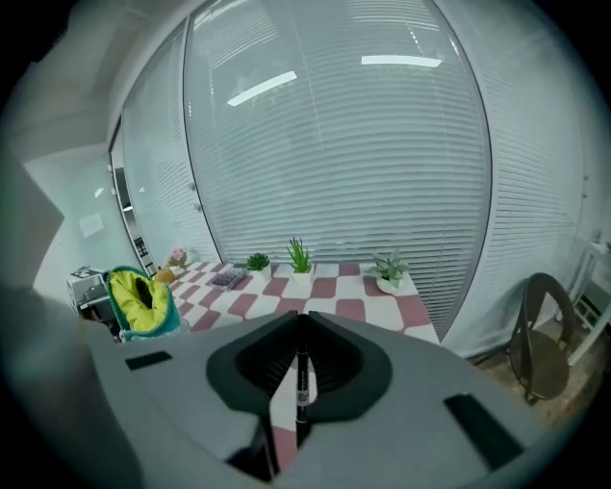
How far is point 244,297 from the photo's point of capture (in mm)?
388

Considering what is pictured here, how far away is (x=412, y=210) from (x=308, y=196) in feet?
1.04

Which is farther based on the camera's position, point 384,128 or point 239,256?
point 239,256

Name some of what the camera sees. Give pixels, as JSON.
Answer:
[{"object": "pen", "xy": [301, 381]}]

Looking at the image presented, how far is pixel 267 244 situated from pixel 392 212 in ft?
1.48

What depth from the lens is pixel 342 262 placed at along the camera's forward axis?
49.8cm

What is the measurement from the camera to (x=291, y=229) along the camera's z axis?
504mm

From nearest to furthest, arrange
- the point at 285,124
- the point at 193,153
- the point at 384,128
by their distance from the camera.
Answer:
1. the point at 384,128
2. the point at 285,124
3. the point at 193,153

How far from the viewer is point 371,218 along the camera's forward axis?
0.41 meters

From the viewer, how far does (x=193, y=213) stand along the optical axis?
60.5 cm

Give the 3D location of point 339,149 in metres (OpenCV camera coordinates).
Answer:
(0.093, -0.264, 0.357)

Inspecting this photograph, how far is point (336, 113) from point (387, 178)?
9.09 inches

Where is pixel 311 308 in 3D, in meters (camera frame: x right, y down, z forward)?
(0.013, 0.148, 0.320)

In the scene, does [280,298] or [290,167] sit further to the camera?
[290,167]

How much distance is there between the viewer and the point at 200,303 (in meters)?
0.38

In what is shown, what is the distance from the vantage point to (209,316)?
0.33 metres

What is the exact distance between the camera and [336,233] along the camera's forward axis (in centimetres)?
46.5

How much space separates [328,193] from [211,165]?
18.90 inches
